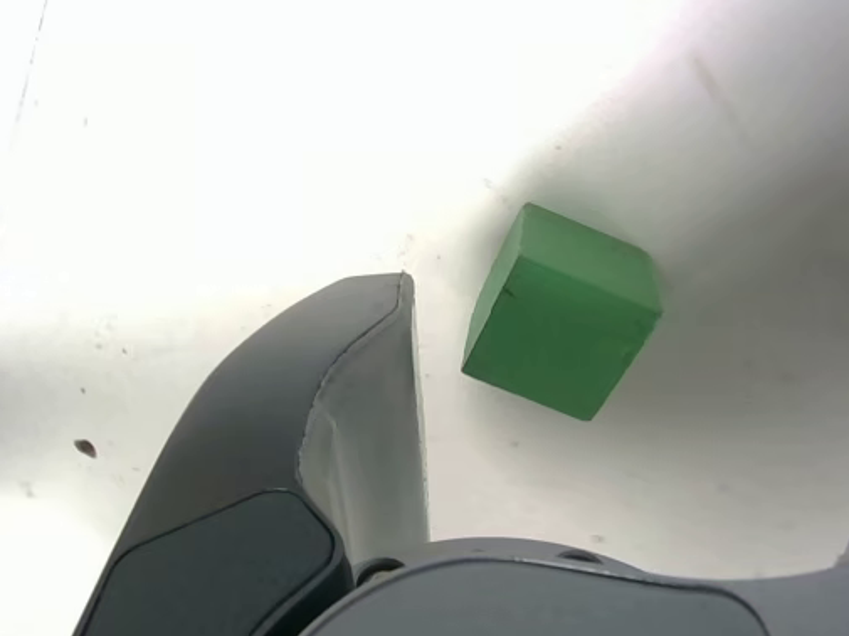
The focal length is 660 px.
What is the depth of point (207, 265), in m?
0.229
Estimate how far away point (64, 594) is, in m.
0.362
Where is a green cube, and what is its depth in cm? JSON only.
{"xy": [560, 312], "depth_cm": 16.8}
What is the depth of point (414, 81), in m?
0.184
